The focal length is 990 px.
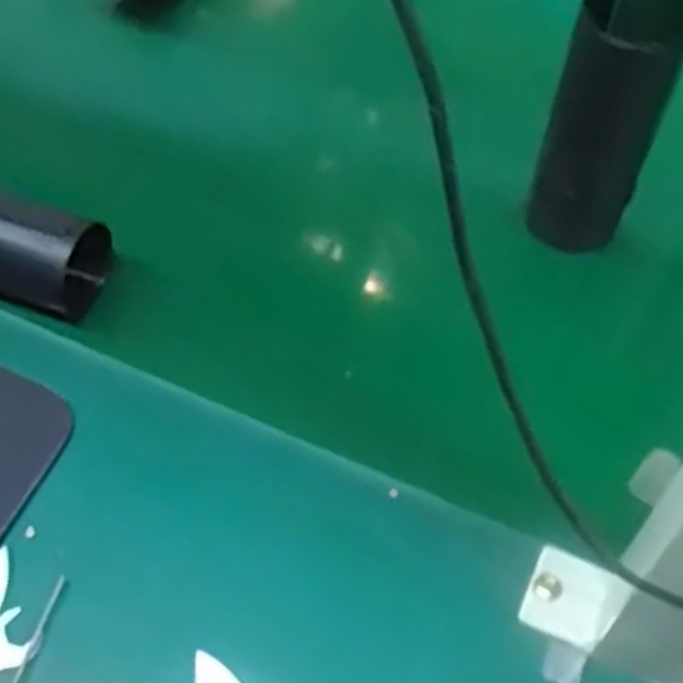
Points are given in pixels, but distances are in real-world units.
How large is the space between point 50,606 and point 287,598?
11.0 cm

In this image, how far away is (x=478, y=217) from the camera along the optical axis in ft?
4.351

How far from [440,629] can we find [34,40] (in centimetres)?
122.2

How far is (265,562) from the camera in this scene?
0.480 m

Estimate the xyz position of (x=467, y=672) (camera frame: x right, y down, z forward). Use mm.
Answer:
(55, 146, 455)

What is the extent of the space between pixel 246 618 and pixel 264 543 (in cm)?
3.7

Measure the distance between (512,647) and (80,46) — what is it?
130.3cm

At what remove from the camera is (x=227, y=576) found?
0.474 meters

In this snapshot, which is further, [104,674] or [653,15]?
[653,15]

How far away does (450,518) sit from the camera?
48.8 centimetres

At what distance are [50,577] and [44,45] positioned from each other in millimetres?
1172

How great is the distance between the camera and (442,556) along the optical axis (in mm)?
479

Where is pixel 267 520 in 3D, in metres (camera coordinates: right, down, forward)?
(-0.037, 0.087, 0.491)

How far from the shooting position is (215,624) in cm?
46.2

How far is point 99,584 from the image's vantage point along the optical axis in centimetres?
46.2

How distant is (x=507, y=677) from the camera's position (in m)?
0.450

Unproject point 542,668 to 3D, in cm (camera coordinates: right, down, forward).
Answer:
(8.7, 14.2, 45.0)

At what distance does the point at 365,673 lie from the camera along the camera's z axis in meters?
0.457
